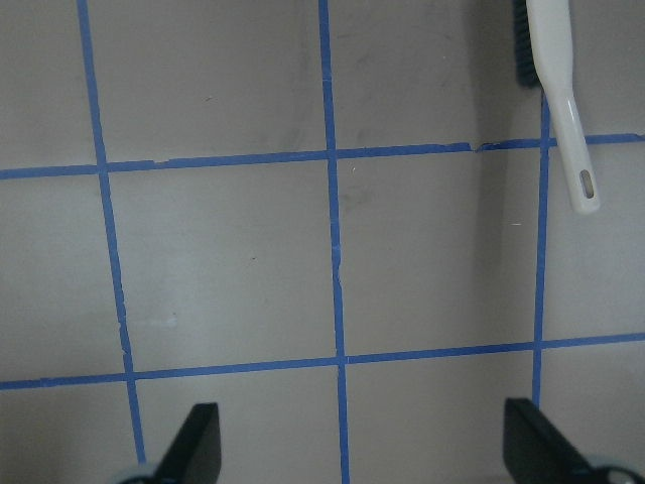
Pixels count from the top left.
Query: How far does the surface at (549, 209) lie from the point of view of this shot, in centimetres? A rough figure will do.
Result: That's 53 centimetres.
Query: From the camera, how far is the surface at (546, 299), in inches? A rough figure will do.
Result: 22 inches.
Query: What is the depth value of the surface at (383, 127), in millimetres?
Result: Approximately 505 millimetres.
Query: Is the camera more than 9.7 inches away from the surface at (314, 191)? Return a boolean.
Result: True
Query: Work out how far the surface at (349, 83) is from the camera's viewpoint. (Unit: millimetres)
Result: 495 millimetres.
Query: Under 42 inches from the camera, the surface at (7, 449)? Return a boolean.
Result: True
